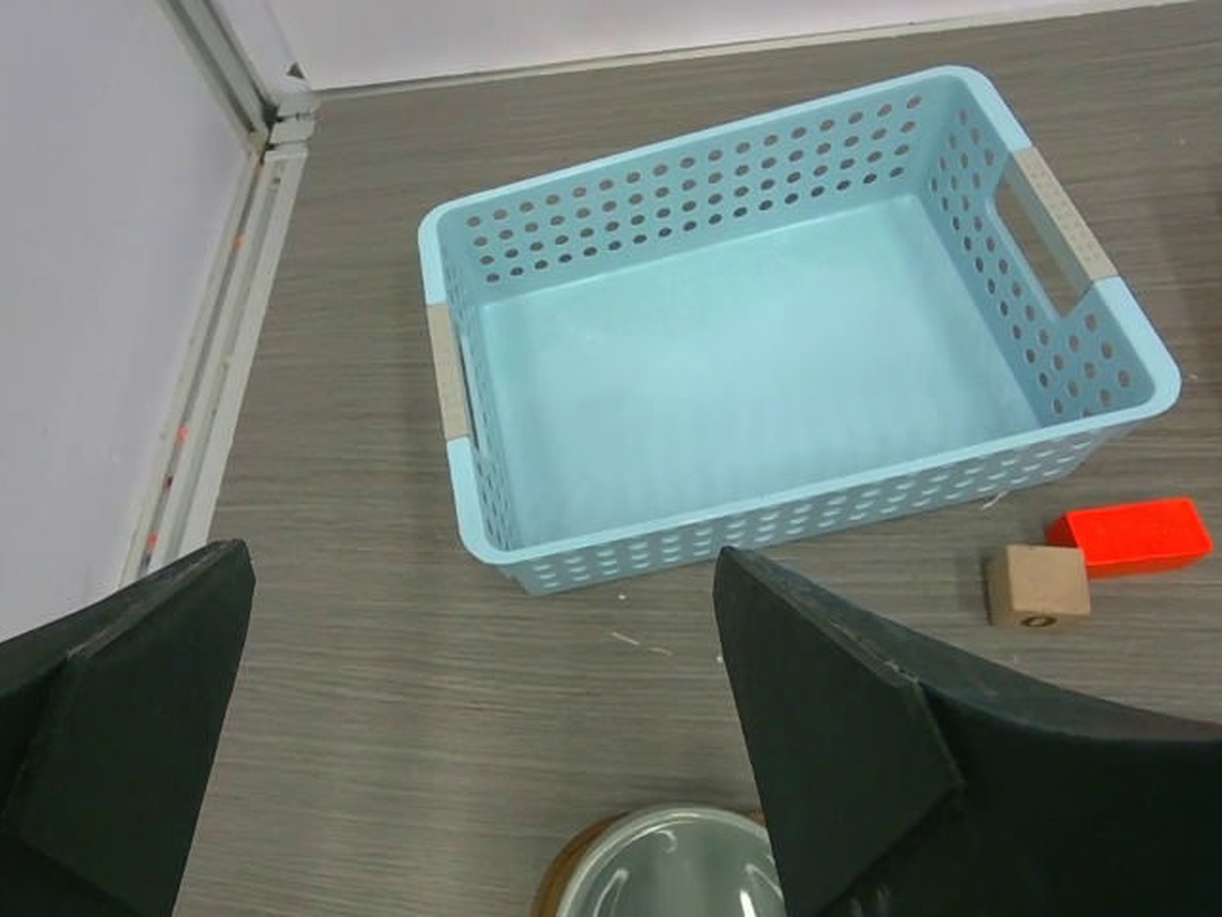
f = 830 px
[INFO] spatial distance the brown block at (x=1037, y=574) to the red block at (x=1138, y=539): 4.7 cm
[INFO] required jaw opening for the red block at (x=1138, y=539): 3.1 cm
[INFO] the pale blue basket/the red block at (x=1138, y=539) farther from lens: the pale blue basket
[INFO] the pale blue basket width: 29.4 cm
